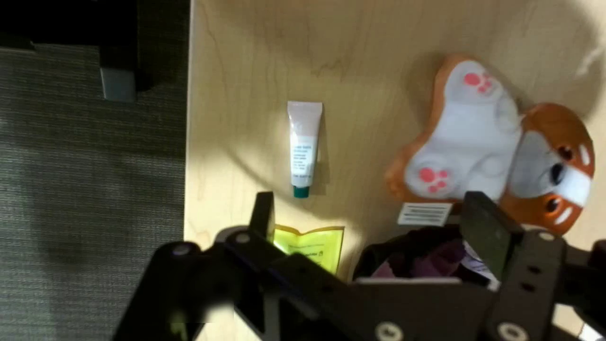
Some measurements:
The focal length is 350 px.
(1) Of the plush toy located at x=473, y=137 and pixel x=386, y=138, is the latter farther from the camera?
(A) No
(B) Yes
Solution: B
(2) How far off is pixel x=514, y=214 from whoever took this picture?
(A) 21.9 cm
(B) 14.7 cm
(C) 6.6 cm
(D) 9.9 cm
Solution: A
(3) Please compare pixel x=400, y=306 and pixel x=237, y=39 and say which is nearer to the camera.
(A) pixel x=400, y=306
(B) pixel x=237, y=39
Solution: A
(4) How far does the camera sit from the tube located at x=303, y=142?
(A) 17.6 cm
(B) 25.2 cm
(C) 12.3 cm
Solution: B
(5) What's the range from the camera to pixel x=543, y=107?
(A) 15.3 cm
(B) 21.7 cm
Solution: B
(6) Pixel x=584, y=180 nearer to the lens than pixel x=182, y=172?
(A) Yes
(B) No
Solution: A
